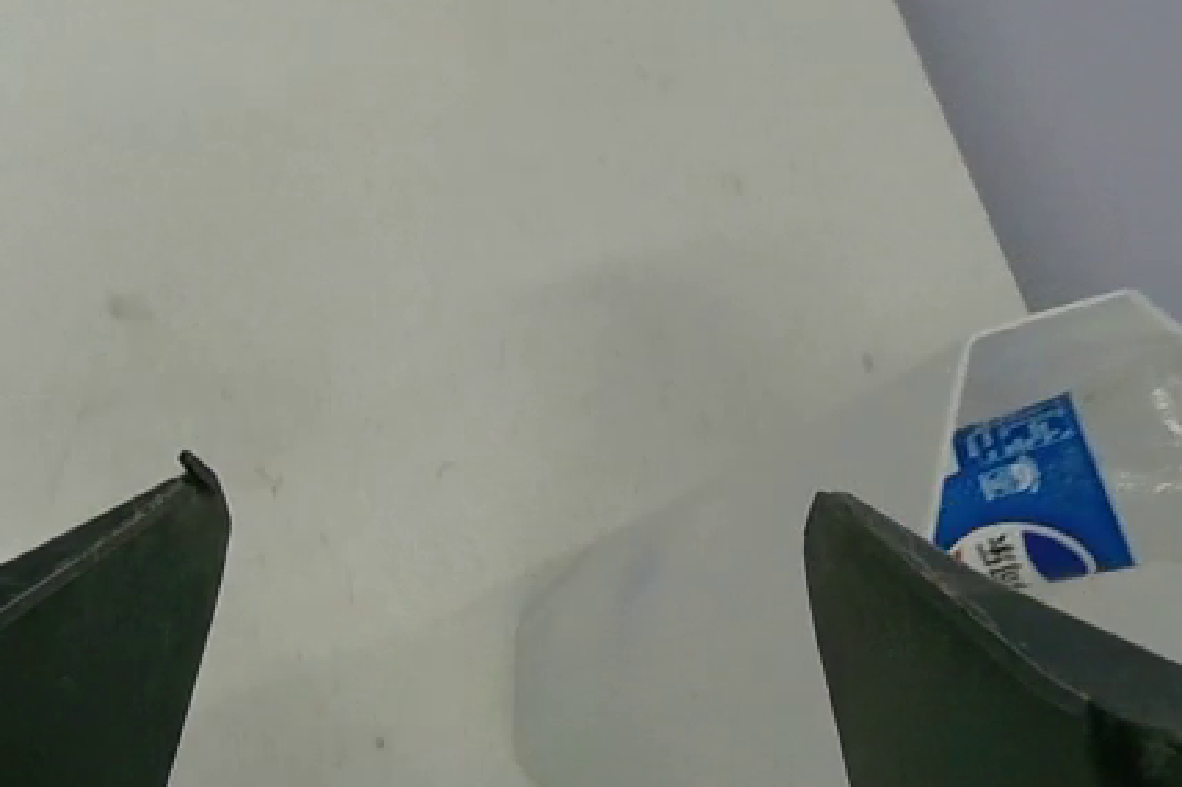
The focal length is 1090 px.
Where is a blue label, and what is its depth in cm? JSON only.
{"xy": [1028, 517], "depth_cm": 35.5}
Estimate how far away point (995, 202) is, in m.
0.85
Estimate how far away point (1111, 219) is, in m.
0.78
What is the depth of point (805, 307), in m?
0.69
